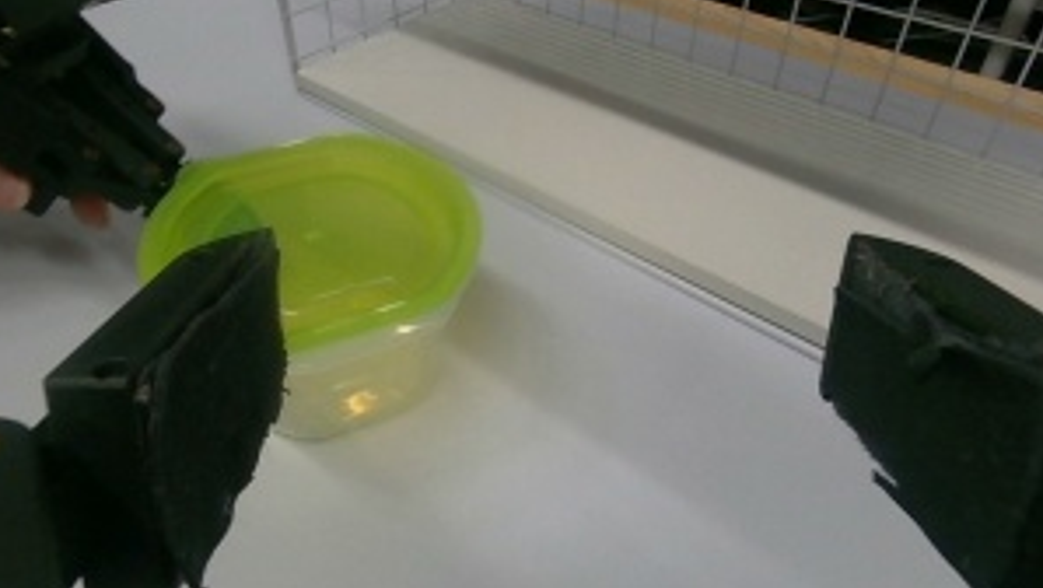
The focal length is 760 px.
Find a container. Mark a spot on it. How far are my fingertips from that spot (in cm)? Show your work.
Where the fingertips would meet: at (538, 288), depth ~ 11.2 cm
Container: at (369, 211), depth ~ 30.0 cm
Ahead = object depth - fingertip depth = 30.0 - 11.2 = 18.8 cm
Right of the fingertips ~ -5.2 cm
Down from the fingertips ~ -1.9 cm
Total distance = sqrt(ahead**2 + right**2 + down**2) = sqrt(18.8**2 + (-5.2)**2 + (-1.9)**2) = 19.6 cm
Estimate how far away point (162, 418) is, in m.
0.065
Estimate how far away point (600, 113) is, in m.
0.385
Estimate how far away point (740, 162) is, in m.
0.350
